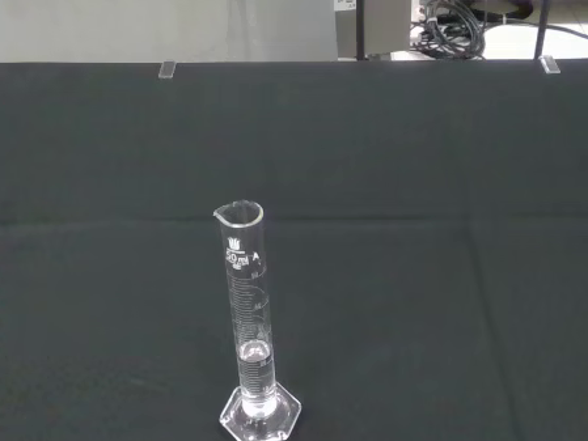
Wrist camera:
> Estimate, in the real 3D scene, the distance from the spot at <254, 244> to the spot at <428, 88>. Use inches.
22.8 inches
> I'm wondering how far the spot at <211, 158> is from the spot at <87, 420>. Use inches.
14.2 inches
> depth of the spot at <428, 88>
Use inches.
39.7 inches
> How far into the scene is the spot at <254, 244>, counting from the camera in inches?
19.5 inches
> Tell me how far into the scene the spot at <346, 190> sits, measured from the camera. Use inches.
33.2 inches
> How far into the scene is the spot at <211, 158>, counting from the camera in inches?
35.3 inches
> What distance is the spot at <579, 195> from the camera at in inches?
32.4 inches
